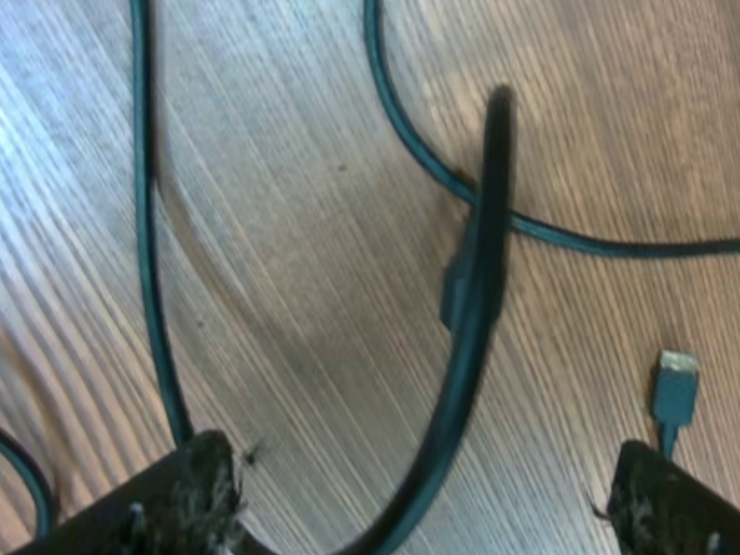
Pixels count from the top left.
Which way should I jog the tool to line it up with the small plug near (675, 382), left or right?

Right.

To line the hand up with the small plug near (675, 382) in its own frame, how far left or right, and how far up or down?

Right: 0.091 meters / down: 0.065 meters.

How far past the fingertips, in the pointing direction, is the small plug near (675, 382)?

0.105 meters.

